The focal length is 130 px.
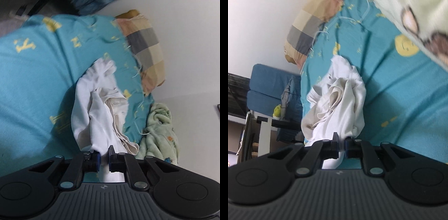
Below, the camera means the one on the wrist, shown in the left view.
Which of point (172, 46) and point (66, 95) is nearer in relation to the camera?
point (66, 95)

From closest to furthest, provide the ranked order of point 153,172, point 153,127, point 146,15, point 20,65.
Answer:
point 153,172 < point 20,65 < point 153,127 < point 146,15

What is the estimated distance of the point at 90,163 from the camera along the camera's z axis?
0.309 ft

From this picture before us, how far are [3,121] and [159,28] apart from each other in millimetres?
1359

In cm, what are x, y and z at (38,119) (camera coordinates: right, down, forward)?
(-13.9, 1.7, 21.9)

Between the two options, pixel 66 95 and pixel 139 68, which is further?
pixel 139 68

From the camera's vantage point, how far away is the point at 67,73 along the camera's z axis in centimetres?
30.6

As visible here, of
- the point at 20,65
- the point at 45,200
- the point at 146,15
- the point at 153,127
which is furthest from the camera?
the point at 146,15

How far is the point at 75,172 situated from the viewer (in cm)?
6.9

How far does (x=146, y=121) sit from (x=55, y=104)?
80.7cm

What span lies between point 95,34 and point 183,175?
571 mm

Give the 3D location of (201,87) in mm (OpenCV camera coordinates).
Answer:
(1047, -272, 1161)

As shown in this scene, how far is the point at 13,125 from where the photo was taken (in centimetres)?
16.9

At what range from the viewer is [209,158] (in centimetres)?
72.4

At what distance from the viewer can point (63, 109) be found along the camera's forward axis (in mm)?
279

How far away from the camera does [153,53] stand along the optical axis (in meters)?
0.999

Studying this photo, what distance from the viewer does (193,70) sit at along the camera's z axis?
1103 millimetres

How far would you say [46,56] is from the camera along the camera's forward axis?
0.843 ft

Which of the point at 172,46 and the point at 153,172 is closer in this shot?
the point at 153,172

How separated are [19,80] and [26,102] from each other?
0.154ft

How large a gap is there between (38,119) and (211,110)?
141.5 cm

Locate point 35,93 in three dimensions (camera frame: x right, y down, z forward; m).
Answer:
(-0.149, -0.036, 0.222)

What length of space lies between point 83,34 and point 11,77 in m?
0.332
